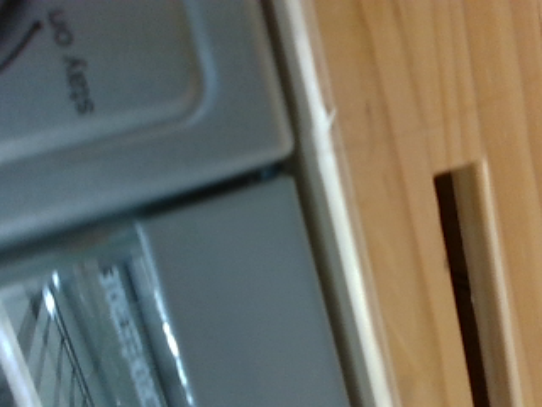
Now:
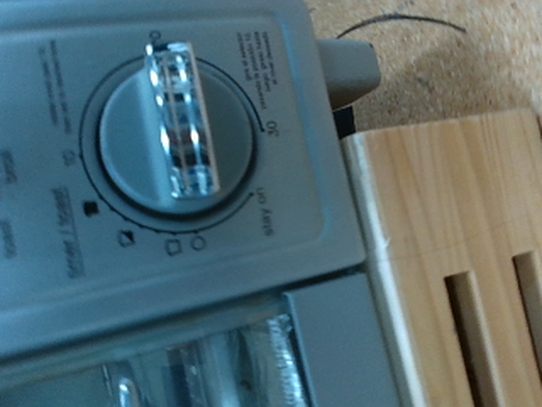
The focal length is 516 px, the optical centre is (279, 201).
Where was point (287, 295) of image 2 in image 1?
[137, 229]
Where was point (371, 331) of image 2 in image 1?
[302, 276]
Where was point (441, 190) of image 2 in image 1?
[439, 13]
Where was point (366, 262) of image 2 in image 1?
[296, 154]
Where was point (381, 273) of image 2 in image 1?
[322, 175]
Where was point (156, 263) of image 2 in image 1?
out of view
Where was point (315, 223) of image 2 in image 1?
[187, 84]
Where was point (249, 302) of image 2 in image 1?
[66, 241]
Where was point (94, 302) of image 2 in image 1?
out of view
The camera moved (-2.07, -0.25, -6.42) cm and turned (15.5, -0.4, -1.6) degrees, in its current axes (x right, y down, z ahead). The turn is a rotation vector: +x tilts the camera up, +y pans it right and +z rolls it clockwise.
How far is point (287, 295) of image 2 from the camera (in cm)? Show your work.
Match in image 1: (137, 229)
Lens distortion: small
Corrected for the turn = (137, 229) rotated by (-15.5, 0.4, 1.6) degrees = (131, 370)
Disparity in x = 131 − 287 = -156 px
Pixels from centre = 131 − 279 = -148 px
Depth = (focal length × move right − pixels from centre × move ahead) / disparity = (516 × (-2.07) − (-148) × (-6.42)) / (-156) = (-1068.12 − 950.16) / (-156) = -2018.28 / (-156) = 12.9 cm
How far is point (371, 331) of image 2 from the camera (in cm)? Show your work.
Match in image 1: (302, 276)
Lens distortion: small
Corrected for the turn = (302, 276) rotated by (-15.5, 0.4, 1.6) degrees = (303, 429)
Disparity in y = 429 − 331 = 98 px
Pixels from centre = 429 − 201 = 228 px
Depth = (focal length × move down − pixels from centre × move ahead) / disparity = (516 × (-0.25) − 228 × (-6.42)) / 98 = (-129 − (-1463.76)) / 98 = 1334.76 / 98 = 13.6 cm
